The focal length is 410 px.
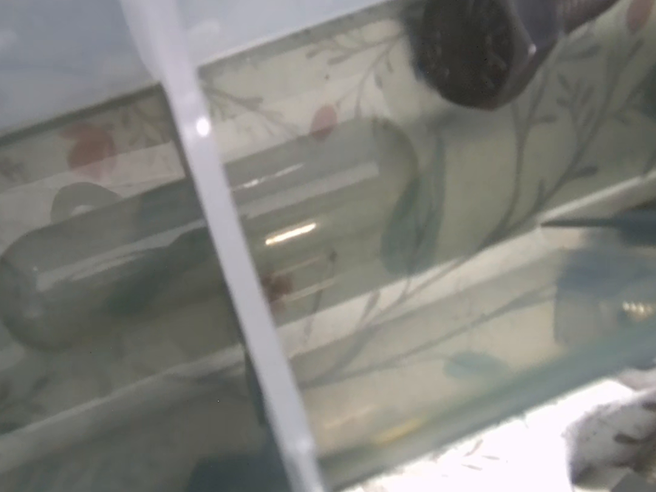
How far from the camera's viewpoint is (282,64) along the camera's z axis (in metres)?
0.092

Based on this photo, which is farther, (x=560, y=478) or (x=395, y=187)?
(x=560, y=478)

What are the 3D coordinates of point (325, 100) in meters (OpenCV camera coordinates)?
(-0.001, -0.031, 0.095)

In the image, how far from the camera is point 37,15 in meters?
0.076

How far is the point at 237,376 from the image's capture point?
0.093 meters

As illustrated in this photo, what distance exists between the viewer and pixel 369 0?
9.7 cm

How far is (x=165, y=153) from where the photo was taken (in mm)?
85

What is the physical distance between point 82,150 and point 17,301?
0.111ft

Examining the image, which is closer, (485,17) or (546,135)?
(485,17)

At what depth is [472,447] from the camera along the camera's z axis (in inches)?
4.51

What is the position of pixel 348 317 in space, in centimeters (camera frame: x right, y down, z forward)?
(0.4, 1.6, 10.1)

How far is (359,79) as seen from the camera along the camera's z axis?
9.7cm

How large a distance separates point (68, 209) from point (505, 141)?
0.338ft

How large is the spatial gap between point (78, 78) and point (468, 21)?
80 millimetres

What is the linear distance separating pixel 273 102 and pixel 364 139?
0.88 inches

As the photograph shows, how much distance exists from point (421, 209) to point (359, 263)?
0.019m

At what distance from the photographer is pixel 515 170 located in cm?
11.1

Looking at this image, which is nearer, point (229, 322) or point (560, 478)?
point (229, 322)

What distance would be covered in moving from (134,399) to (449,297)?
7.8 cm

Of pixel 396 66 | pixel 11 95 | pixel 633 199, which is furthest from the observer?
pixel 633 199

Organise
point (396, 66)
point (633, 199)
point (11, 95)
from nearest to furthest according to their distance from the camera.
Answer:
point (11, 95) < point (396, 66) < point (633, 199)

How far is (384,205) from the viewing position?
0.101 metres

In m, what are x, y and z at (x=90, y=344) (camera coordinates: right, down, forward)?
(-0.053, 0.021, 0.083)
